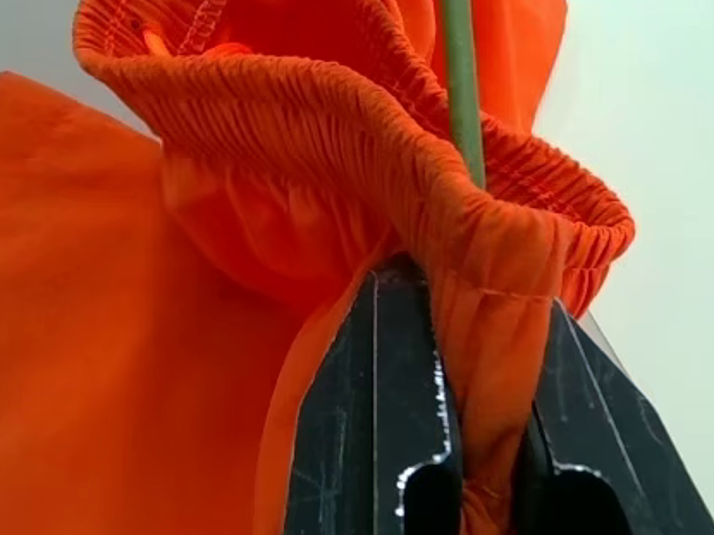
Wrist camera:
In camera coordinates, the point at x=396, y=315 has a depth of 2.8 in.
The straight-line distance between the point at x=396, y=315 and the point at x=62, y=243 is 6.1 in.
Ranking the point at x=42, y=140 and the point at x=343, y=448 by depth, the farther comes out as the point at x=42, y=140.
The actual distance between the point at x=42, y=140 and the point at x=283, y=85 is close to 5.3 in.
Between the point at x=455, y=315 and the point at x=62, y=243, the one lying at greater depth is the point at x=62, y=243.
